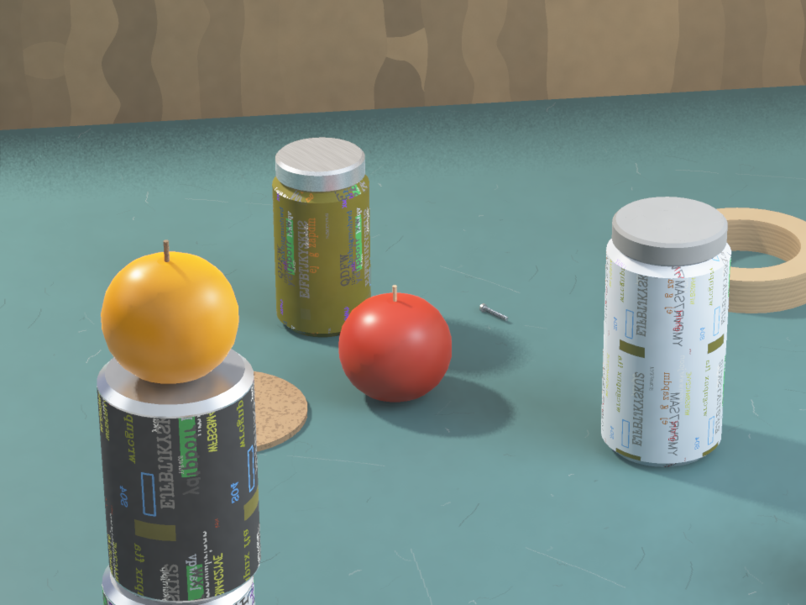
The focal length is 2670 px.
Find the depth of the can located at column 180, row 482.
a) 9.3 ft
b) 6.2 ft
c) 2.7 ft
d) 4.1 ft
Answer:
d
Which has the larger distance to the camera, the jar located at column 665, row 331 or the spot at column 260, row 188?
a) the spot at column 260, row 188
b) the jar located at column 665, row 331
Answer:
a
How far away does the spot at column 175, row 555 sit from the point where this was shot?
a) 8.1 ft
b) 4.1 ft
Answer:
b
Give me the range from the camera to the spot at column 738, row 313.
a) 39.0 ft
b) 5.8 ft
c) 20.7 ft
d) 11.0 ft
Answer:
b
